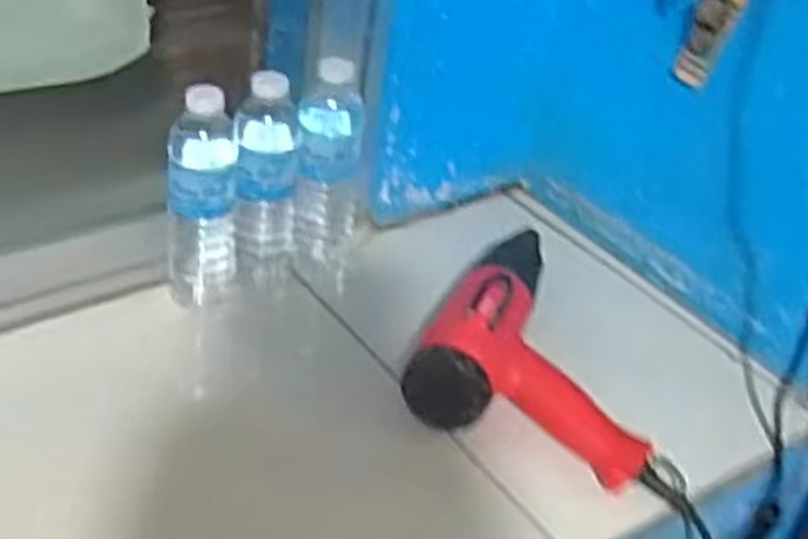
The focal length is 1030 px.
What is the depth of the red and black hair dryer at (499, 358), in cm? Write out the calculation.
Endpoints: (488, 249), (618, 491)
Physical size ≈ 23.1 cm
Size in pixels = √((618 - 488)² + (491 - 249)²) = 275 px
Distance from the camera = focal length × physical size / size in pixels = 1030 × 23.1 / 275 = 86.5 cm
